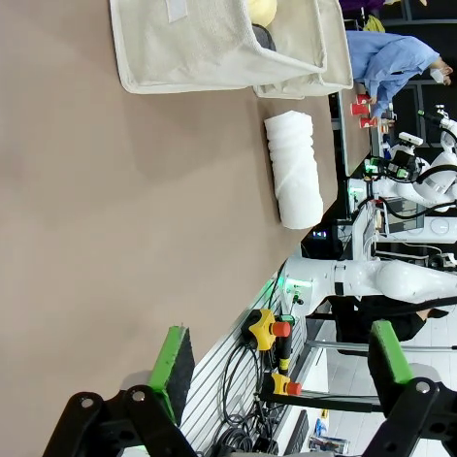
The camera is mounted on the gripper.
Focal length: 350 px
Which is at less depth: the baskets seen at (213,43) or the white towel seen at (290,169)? baskets
